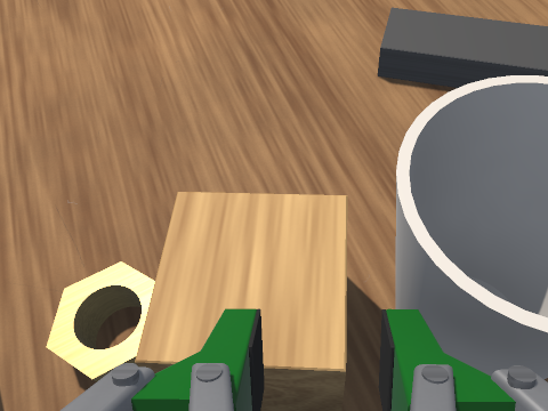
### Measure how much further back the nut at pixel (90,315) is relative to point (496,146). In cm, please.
5.1

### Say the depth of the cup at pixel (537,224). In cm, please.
15.5

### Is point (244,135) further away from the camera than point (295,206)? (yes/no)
yes

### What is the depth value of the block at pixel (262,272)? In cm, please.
14.3

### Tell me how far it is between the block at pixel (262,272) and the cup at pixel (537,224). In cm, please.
9.3

